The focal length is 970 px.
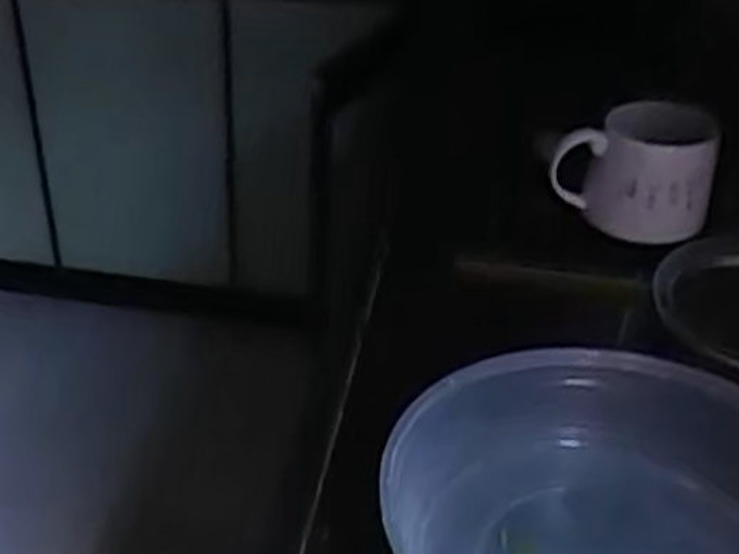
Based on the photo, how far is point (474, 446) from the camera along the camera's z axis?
588mm

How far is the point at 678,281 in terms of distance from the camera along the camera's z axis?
2.572 ft

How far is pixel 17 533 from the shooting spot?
1.55 m

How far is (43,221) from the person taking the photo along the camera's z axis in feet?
6.40

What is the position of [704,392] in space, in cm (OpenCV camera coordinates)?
(18.5, 6.7, 59.9)

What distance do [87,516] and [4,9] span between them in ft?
2.90

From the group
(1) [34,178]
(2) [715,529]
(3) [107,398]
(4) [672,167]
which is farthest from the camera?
(1) [34,178]

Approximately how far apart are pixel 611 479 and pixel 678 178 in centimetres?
27.1

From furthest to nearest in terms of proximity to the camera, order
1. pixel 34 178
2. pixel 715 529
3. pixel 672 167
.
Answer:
pixel 34 178 > pixel 672 167 > pixel 715 529

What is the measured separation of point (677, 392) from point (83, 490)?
49.12 inches

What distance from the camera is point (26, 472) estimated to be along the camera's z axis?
63.82 inches

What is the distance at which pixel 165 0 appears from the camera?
67.37 inches

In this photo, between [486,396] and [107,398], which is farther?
[107,398]

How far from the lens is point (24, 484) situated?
5.280 feet

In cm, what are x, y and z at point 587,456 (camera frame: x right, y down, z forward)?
(12.6, 10.8, 61.2)

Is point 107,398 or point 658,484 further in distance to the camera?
point 107,398

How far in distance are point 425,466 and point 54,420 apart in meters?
1.27

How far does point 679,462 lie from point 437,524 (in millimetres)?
152

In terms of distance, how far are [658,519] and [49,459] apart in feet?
4.24

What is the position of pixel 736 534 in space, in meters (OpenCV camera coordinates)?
(0.193, 0.140, 0.566)

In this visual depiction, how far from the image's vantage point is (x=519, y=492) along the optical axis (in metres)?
0.59

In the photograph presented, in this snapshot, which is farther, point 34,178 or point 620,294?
point 34,178

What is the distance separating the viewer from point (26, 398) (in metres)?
1.72
